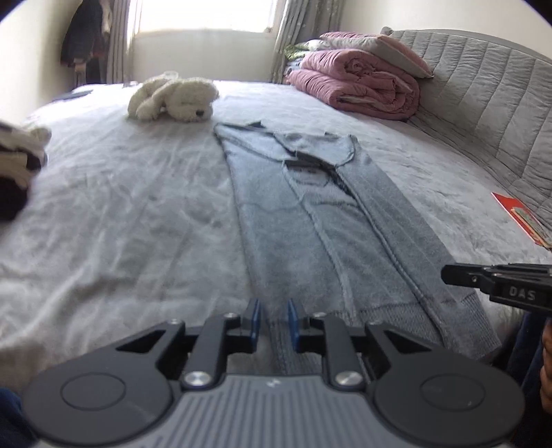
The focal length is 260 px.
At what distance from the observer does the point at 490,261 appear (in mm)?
294

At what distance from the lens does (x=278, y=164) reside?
38.2 cm

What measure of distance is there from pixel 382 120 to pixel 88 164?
1121 mm

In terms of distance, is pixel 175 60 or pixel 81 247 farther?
pixel 175 60

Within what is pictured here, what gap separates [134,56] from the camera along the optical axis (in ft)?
5.918

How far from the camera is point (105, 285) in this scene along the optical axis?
0.179 meters

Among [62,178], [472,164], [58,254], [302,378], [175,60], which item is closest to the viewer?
[302,378]

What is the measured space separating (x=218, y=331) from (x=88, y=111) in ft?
3.260

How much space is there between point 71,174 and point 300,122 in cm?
58.2

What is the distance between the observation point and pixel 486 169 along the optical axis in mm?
699

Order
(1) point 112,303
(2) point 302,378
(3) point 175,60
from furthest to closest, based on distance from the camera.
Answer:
1. (3) point 175,60
2. (1) point 112,303
3. (2) point 302,378

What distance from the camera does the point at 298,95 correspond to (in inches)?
45.54

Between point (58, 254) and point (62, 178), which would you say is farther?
point (62, 178)

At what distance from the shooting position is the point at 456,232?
33.5 cm

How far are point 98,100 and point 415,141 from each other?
1334 millimetres

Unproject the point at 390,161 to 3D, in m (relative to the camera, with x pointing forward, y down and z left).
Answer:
(0.546, -0.194, -0.279)

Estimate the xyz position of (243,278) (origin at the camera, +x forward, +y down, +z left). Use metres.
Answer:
(0.213, 0.029, 0.024)

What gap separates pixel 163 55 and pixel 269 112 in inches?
84.83

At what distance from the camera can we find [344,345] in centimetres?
7.8

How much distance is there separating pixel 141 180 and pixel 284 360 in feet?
0.962

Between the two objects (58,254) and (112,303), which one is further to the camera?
(58,254)

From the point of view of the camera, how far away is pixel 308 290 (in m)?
0.201

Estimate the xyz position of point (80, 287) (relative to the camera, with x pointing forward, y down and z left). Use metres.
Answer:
(0.169, 0.037, 0.158)
